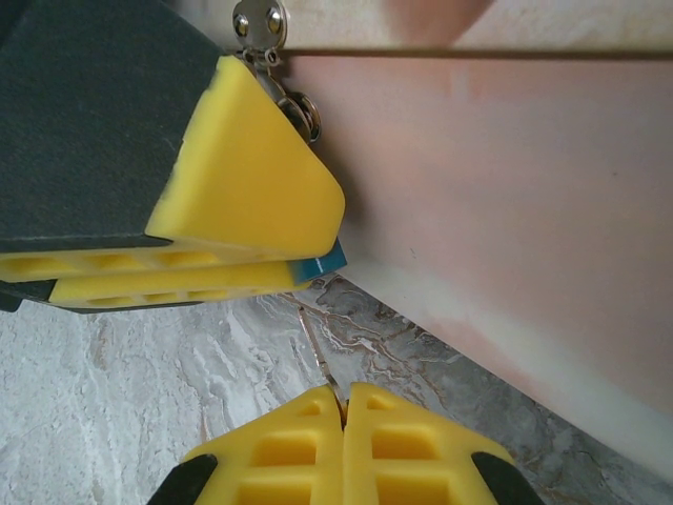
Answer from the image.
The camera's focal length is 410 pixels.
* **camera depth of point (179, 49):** 7 centimeters
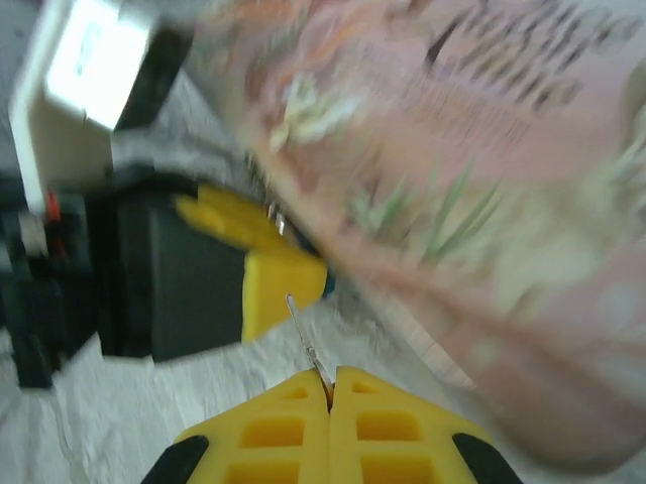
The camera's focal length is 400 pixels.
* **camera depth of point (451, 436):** 6 centimeters
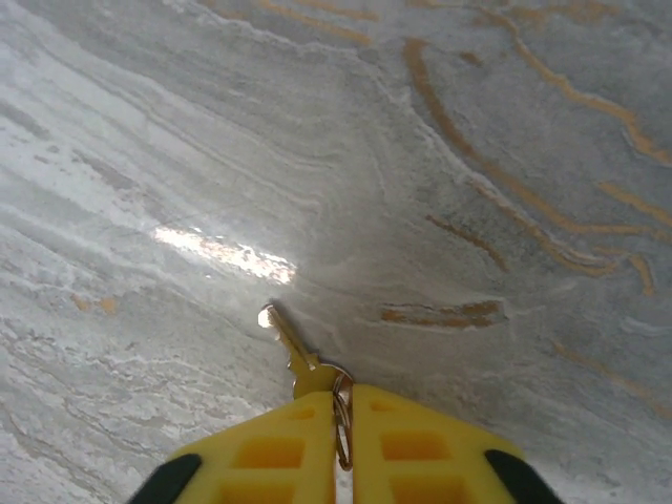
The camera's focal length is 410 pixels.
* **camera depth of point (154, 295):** 9 centimeters
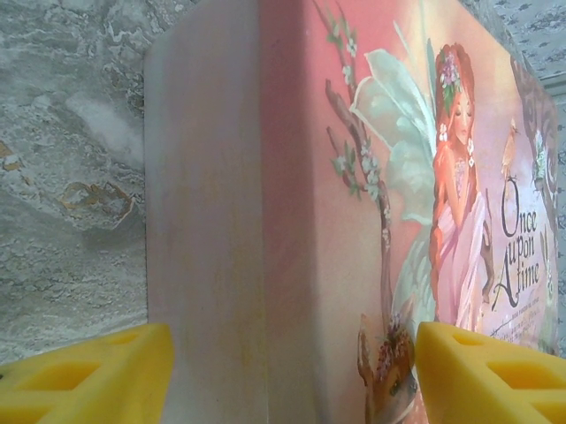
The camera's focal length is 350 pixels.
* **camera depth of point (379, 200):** 8 centimeters
